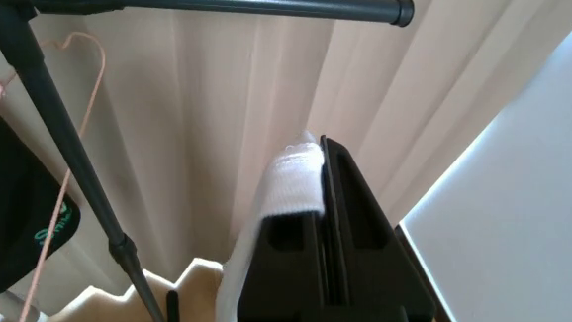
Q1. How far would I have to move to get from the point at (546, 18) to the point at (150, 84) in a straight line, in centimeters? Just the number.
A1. 86.1

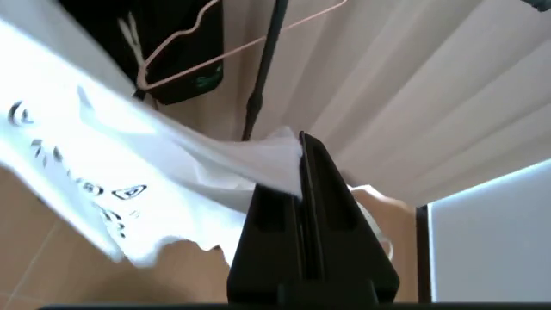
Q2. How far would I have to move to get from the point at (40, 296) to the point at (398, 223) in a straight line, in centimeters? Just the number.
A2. 164.6

